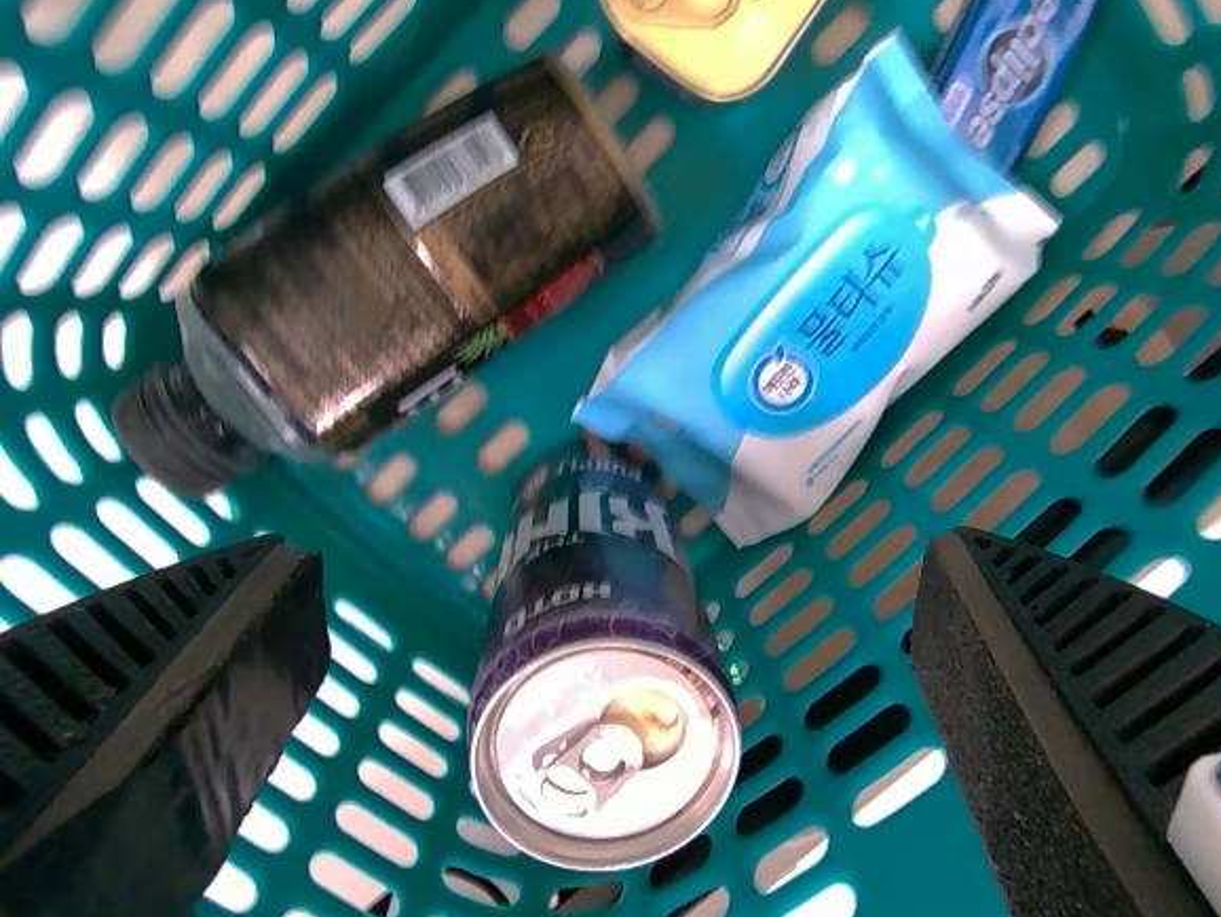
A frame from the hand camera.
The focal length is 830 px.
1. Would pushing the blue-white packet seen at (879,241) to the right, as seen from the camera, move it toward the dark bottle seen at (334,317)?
No
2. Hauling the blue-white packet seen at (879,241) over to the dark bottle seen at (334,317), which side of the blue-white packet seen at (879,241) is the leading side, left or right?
Left
